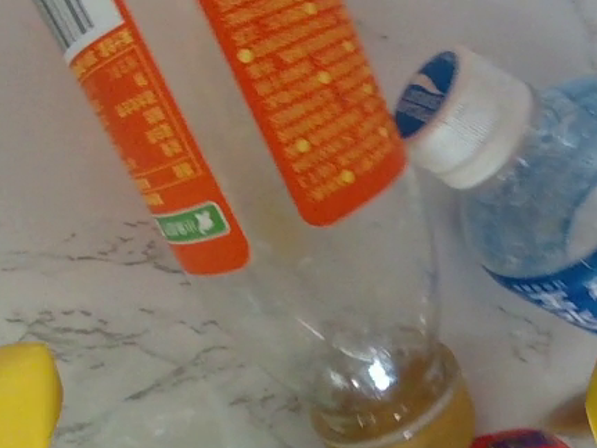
Identify whichever of pixel column 136, row 29 and pixel column 491, row 395 lies farther from the camera.
Pixel column 491, row 395.
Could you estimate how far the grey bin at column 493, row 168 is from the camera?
The camera can't see the grey bin from here.
Where in the image do you see an orange-label bottle, and how far from the camera (in millimeters)?
column 279, row 83, 93 mm
